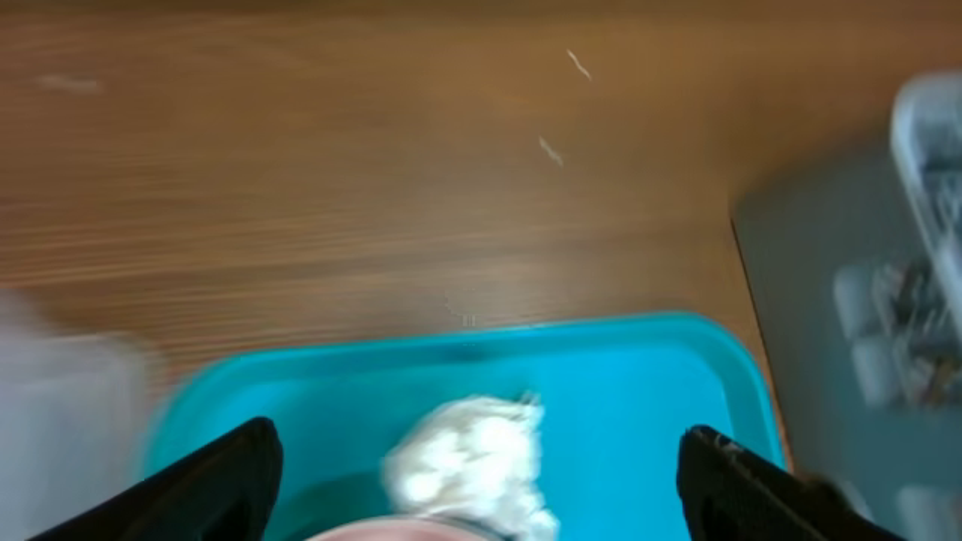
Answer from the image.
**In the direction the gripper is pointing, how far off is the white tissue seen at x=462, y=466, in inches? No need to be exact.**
3 in

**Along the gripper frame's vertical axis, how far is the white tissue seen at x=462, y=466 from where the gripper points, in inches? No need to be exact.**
down by 4 in

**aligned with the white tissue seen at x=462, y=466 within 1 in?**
no

